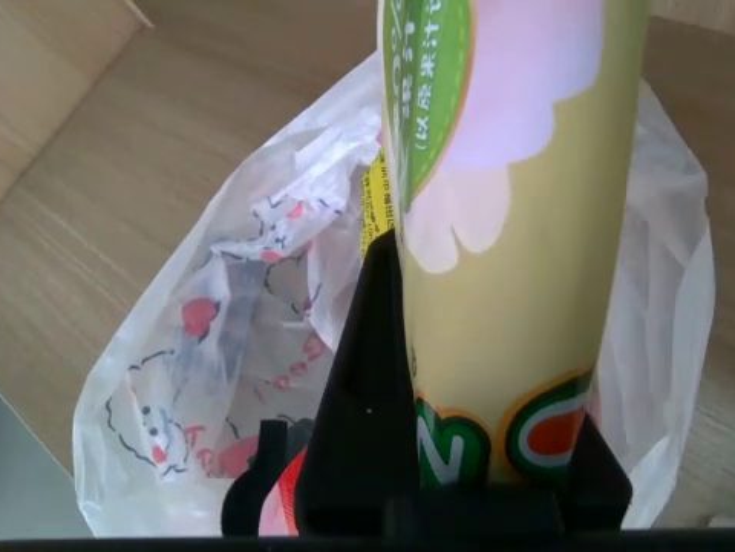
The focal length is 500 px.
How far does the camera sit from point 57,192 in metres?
0.429

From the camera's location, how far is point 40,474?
1.167 metres

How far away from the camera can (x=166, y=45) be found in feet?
1.462

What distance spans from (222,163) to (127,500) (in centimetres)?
23.4

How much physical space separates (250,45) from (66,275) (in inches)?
9.23

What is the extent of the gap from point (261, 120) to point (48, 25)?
0.227m

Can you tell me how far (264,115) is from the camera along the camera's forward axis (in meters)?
0.382

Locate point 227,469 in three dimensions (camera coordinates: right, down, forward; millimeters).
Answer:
(-79, 110, 287)

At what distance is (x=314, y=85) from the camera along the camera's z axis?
1.234 ft

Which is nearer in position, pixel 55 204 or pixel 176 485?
pixel 176 485

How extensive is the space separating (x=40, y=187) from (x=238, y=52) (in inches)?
8.17

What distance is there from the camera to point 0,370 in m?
0.389

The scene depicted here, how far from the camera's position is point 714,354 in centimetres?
25.8

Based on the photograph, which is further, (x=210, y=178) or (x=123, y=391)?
(x=210, y=178)

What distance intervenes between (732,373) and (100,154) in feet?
1.560

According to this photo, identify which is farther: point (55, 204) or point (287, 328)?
point (55, 204)

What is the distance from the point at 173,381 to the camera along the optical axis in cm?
30.2

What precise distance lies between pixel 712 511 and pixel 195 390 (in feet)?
0.941

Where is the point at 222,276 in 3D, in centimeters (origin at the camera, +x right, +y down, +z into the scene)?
(-8.2, 0.0, 28.7)

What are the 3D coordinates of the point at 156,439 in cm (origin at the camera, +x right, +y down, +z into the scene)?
(-11.9, 9.3, 28.7)

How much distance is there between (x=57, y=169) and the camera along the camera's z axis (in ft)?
1.438
